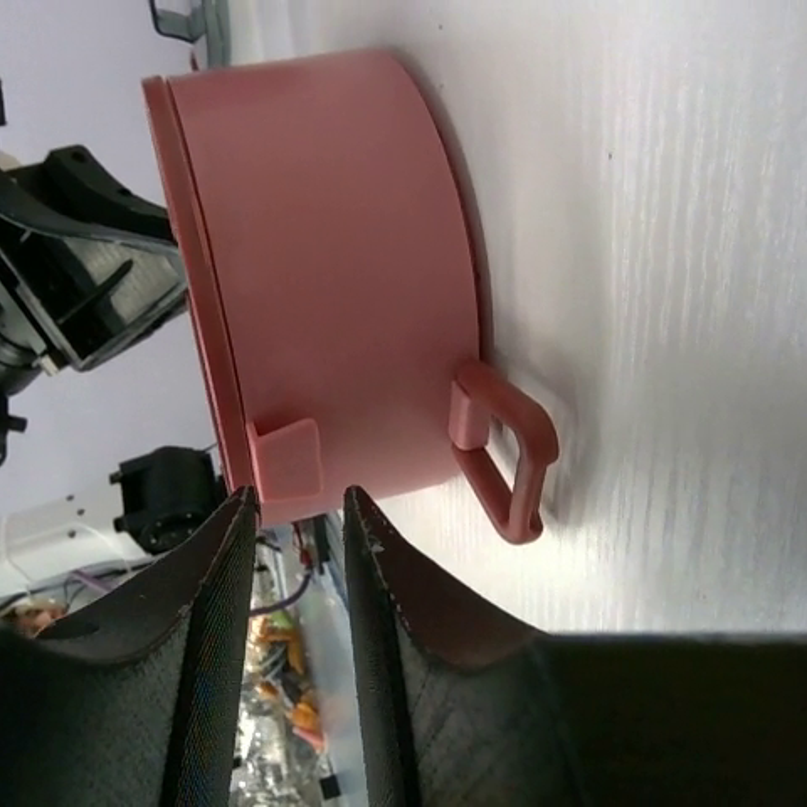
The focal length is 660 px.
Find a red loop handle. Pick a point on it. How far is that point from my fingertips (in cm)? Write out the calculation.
Where the fingertips would meet: pixel (295, 498), depth ≈ 14.9 cm
Red loop handle: pixel (486, 399), depth ≈ 15.2 cm
Ahead = object depth - fingertip depth = 15.2 - 14.9 = 0.3 cm
Right of the fingertips ≈ 4.4 cm
Down from the fingertips ≈ -2.2 cm
Distance = √(ahead² + right² + down²) = √(0.3² + 4.4² + (-2.2)²) = 4.9 cm
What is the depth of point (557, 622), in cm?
16.5
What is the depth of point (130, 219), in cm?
31.4
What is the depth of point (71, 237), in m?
0.286
